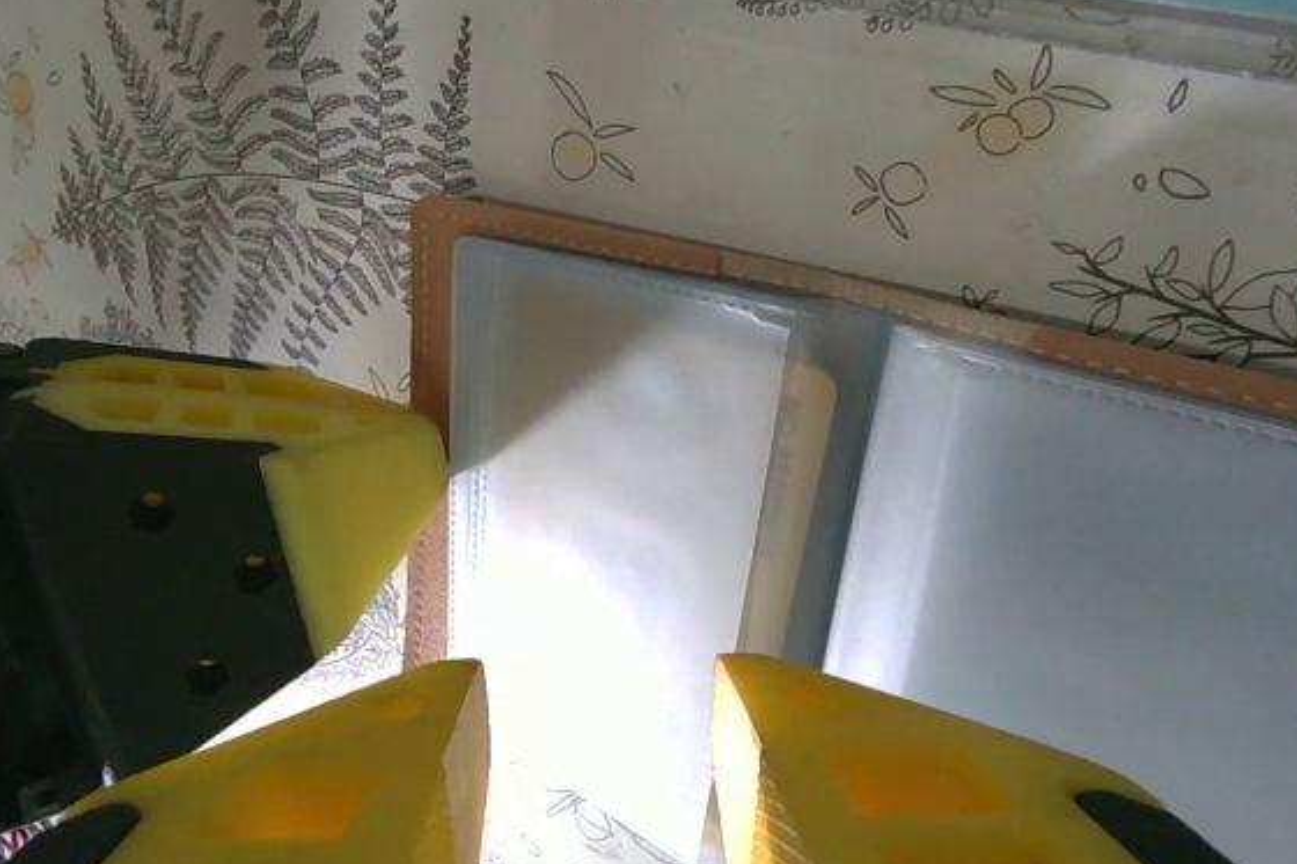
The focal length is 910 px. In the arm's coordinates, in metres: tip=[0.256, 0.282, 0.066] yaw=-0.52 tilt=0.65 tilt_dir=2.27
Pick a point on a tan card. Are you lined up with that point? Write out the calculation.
Tan card: pixel (800, 496)
Going straight down, the gripper lands at: (781, 545)
Offset right in the image ≈ 0.002 m
Offset up in the image ≈ 0.008 m
Image right, in the arm's axes = (cos(yaw), sin(yaw)) = (cos(-0.52), sin(-0.52)) = (0.868, -0.497)
Image up, in the arm's axes = (-sin(yaw), cos(yaw)) = (0.497, 0.868)
Move = offset right × image right + offset up × image up = 0.002 × (0.868, -0.497) + 0.008 × (0.497, 0.868) = (0.006, 0.006) m
Goal = tip + move = (0.256, 0.282) + (0.006, 0.006) = (0.262, 0.288) m
Distance to move = √(0.006² + 0.006²) = 0.008 m
Lined up (within 0.02 m)? 0.008 < 0.02, so yes
